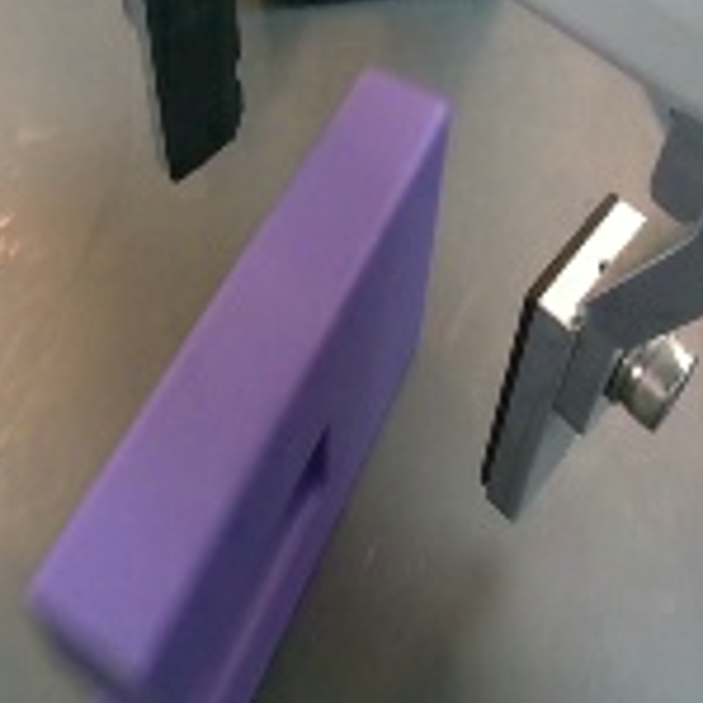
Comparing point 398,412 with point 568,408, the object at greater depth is point 398,412.
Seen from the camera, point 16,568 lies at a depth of fifteen centimetres.
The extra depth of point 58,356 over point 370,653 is three centimetres.
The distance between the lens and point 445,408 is eighteen centimetres.
